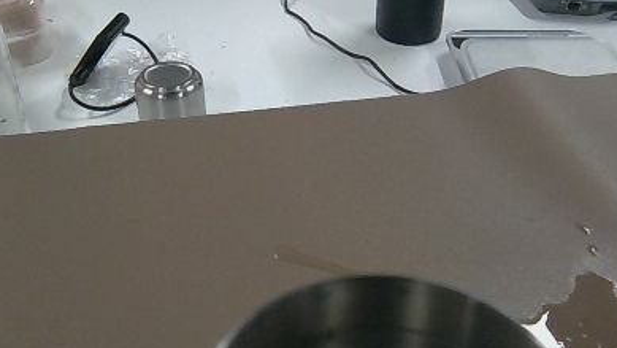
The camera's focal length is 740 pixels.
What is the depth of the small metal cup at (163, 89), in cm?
59.2
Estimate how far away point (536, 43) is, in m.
0.698
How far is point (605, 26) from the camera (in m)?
0.806
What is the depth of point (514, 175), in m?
0.414
